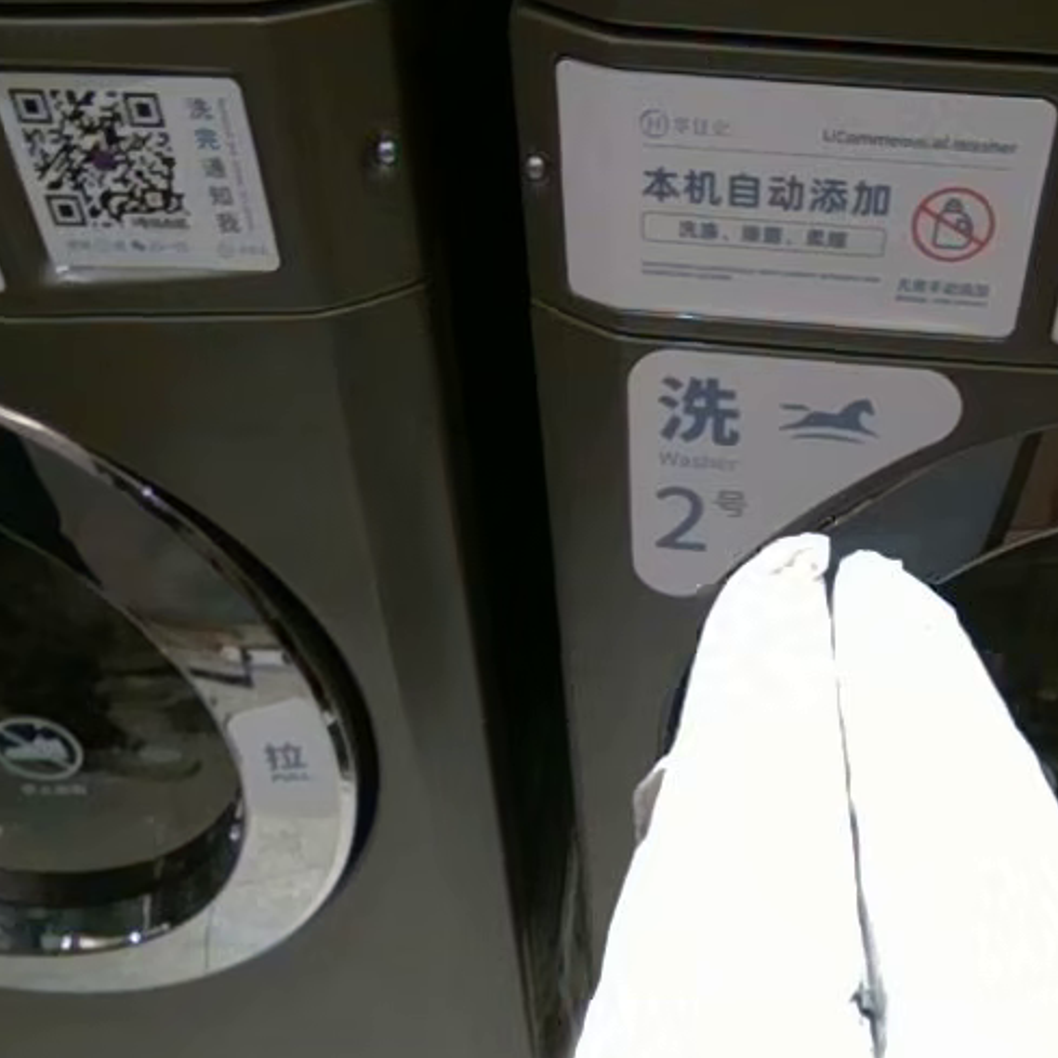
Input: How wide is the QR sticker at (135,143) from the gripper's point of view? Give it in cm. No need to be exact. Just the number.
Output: 10
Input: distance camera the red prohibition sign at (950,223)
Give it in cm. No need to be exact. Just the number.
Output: 59
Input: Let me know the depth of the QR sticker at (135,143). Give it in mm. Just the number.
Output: 590
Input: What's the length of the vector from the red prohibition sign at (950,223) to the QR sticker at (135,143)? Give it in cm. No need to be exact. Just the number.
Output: 34
